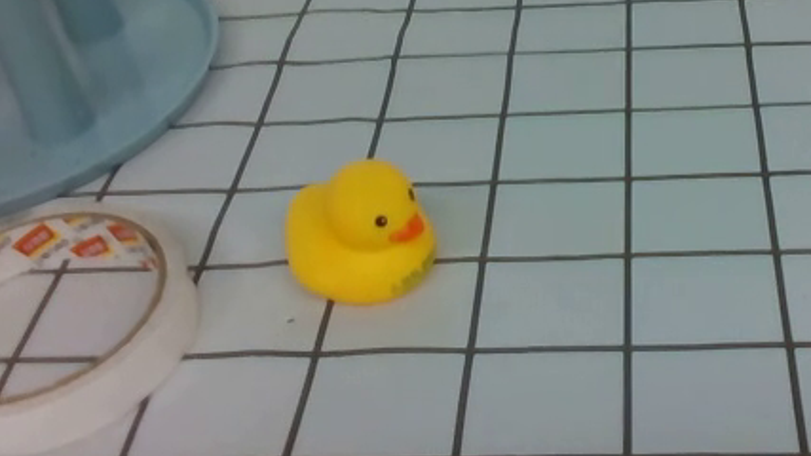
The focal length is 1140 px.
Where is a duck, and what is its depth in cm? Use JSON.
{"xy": [359, 236], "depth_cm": 32.8}
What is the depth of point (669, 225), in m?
0.362
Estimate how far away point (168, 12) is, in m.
0.458
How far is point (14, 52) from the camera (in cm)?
38.4
